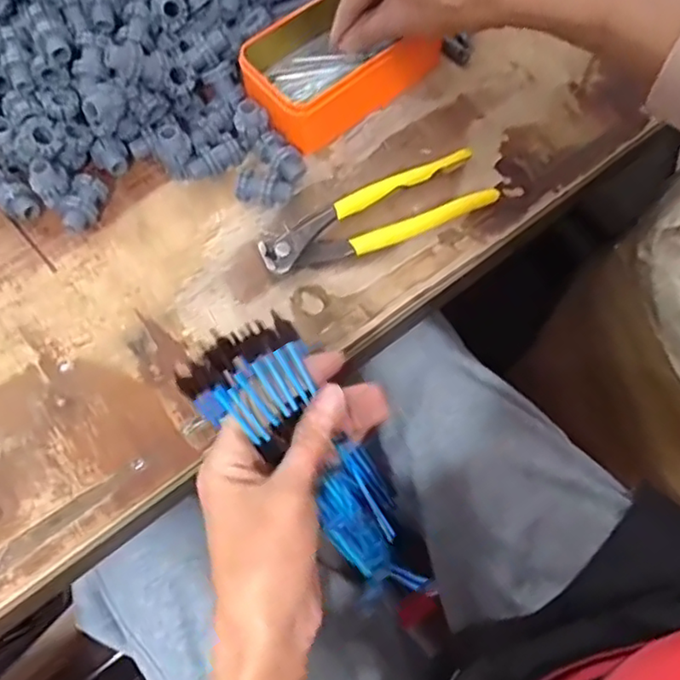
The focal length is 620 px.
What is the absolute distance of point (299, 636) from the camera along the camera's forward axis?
0.926ft

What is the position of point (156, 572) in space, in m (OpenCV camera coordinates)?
(-0.121, 0.153, 0.407)

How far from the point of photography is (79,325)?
404 mm

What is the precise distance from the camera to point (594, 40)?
13.29 inches

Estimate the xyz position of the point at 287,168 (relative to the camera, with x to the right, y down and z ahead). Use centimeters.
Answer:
(-3.6, -11.9, 43.0)

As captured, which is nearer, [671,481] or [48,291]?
[48,291]

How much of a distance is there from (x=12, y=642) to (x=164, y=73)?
0.729 metres

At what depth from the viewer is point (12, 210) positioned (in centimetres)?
41.8

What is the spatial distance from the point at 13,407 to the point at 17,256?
10.8 centimetres

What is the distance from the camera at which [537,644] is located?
17.35 inches

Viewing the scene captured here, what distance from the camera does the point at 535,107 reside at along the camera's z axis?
461 mm

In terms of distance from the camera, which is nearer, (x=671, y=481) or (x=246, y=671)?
(x=246, y=671)

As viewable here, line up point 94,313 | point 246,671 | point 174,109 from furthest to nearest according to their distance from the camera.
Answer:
1. point 174,109
2. point 94,313
3. point 246,671

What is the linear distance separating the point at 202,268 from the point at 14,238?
133mm

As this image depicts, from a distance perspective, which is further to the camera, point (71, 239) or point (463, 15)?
point (71, 239)

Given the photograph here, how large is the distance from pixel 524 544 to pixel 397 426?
12.7 cm

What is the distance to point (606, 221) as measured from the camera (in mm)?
1012

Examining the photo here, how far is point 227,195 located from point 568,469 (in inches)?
12.74

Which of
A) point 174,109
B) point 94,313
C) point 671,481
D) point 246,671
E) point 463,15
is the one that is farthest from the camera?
point 671,481

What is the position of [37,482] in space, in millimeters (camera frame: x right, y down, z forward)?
(-180, 85, 369)

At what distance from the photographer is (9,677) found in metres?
0.779

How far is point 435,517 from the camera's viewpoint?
46.6 centimetres

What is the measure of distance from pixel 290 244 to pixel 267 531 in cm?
20.2
